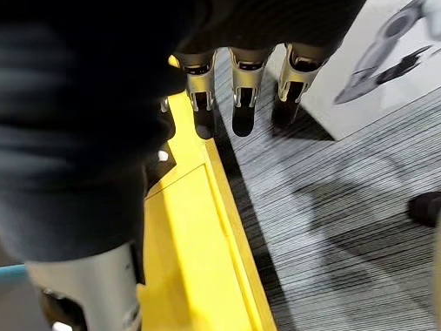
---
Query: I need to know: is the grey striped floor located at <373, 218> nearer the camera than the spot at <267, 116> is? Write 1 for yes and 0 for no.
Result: 1
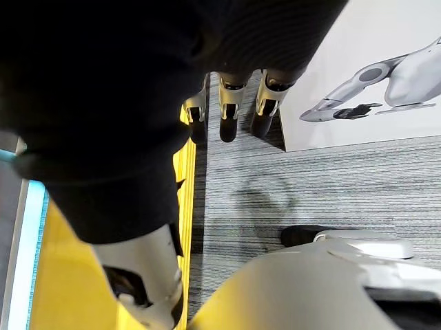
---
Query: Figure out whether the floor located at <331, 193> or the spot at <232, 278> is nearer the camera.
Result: Closer: the spot at <232, 278>
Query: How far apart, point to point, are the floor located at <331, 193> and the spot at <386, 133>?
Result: Approximately 17.6 cm.
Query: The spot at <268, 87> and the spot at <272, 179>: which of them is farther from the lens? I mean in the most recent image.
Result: My answer is the spot at <272, 179>.
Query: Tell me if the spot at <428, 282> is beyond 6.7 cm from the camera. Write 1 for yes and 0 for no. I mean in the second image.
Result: 1
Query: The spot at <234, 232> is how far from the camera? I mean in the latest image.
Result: Estimated at 59.5 cm.
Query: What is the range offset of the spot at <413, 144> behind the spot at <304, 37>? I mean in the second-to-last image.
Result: Around 41.5 cm, I think.
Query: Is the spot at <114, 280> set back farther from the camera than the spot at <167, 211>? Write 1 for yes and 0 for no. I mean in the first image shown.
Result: 0
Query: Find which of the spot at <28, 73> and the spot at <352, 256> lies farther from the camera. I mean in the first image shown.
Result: Farther: the spot at <352, 256>
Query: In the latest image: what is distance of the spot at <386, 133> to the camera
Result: 44.7 cm, roughly.
